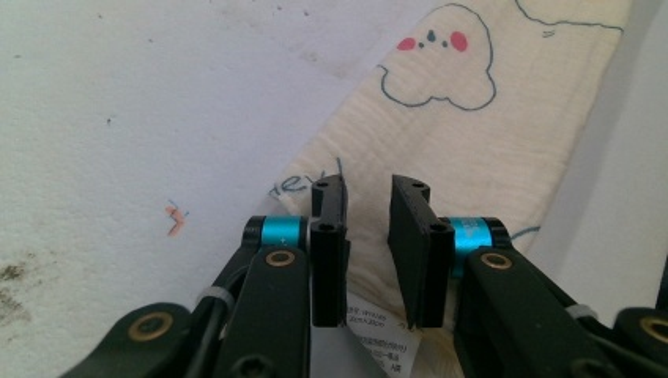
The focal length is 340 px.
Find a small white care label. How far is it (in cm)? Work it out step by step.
Location: (382, 331)
Endpoints: (368, 349), (391, 314)
Apparent span = sqrt((391 - 368)^2 + (349 - 314)^2) = 42 px
Actual span: about 1.1 cm
Depth = focal length * actual span / apparent span = 340 * 1.1 / 42 = 8.9 cm
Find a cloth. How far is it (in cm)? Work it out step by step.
Location: (462, 117)
Endpoints: (388, 56), (550, 198)
Apparent span = sqrt((550 - 388)^2 + (198 - 56)^2) = 215 px
Actual span: about 8.8 cm
Depth = focal length * actual span / apparent span = 340 * 8.8 / 215 = 13.9 cm
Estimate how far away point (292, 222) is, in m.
0.084
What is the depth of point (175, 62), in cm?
15.3
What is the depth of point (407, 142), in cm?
12.9
